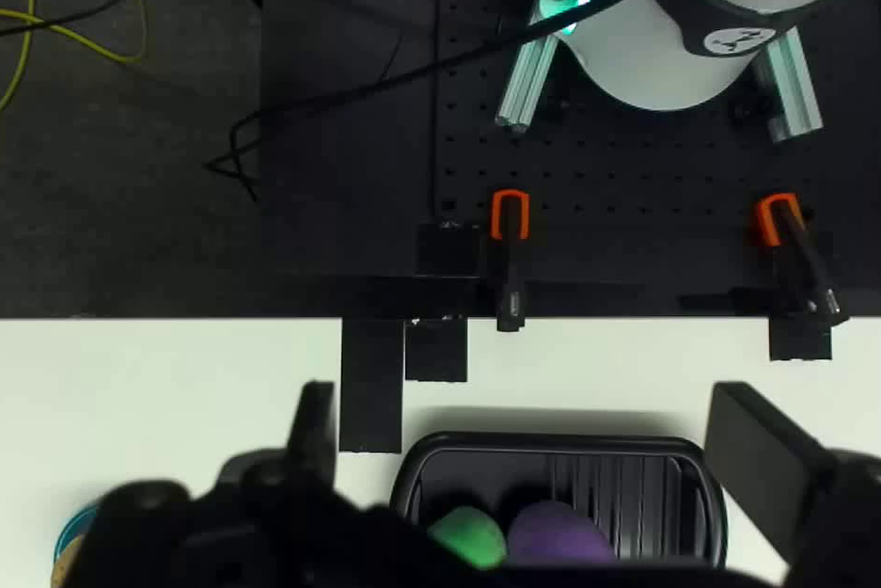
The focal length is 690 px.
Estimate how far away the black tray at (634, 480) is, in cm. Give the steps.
Real size ≈ 25.1 cm
Edges: (397, 477), (723, 504)
Apparent size = √((723 - 397)² + (504 - 477)²) = 327 px
Distance from the camera = focal length × real size / apparent size = 690 × 25.1 / 327 = 53.0 cm
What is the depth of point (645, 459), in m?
0.547
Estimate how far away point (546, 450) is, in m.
0.528
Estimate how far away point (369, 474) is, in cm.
55.6
